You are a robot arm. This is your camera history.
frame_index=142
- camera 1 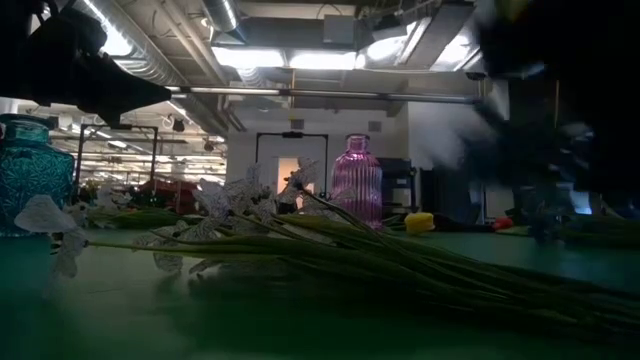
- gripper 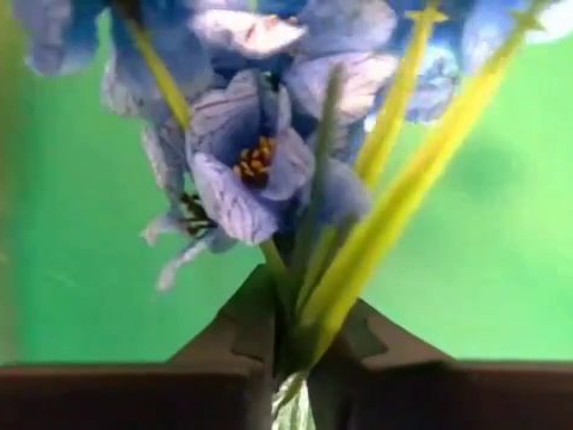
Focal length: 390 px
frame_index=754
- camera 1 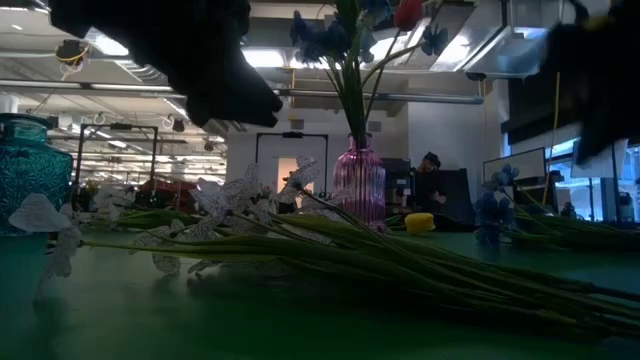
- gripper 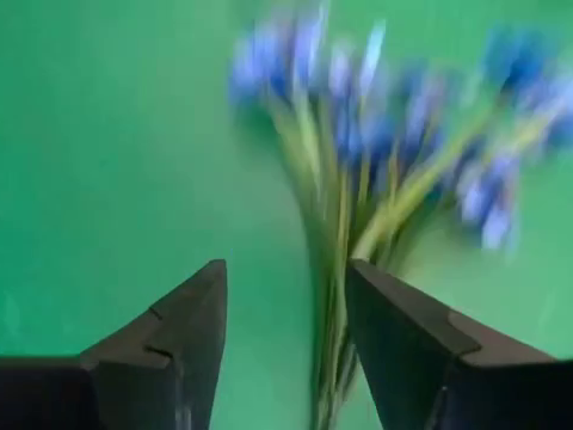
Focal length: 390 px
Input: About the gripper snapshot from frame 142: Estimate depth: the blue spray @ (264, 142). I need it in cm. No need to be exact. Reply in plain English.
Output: Roughly 8cm.
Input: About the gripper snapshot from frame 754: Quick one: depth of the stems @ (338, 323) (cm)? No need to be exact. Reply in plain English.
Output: 19cm.
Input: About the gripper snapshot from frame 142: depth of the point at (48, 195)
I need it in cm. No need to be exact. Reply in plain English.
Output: 17cm, roughly.
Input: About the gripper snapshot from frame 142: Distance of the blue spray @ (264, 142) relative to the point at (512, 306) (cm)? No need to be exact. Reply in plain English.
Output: Looks like 14cm.
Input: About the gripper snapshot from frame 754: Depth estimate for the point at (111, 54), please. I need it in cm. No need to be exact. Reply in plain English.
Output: It's roughly 21cm from the lens.
